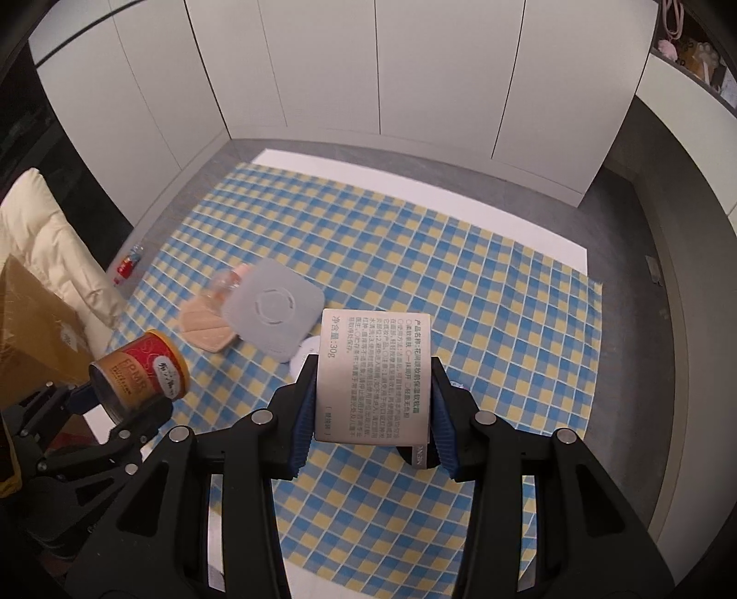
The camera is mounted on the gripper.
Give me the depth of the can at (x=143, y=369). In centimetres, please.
13.0 cm

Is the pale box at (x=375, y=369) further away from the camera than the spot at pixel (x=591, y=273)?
nope

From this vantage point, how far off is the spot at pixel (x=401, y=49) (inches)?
27.7 in

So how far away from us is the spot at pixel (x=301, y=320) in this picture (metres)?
0.253 m

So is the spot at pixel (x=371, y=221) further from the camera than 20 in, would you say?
nope

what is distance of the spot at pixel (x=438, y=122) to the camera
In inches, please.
36.4 in

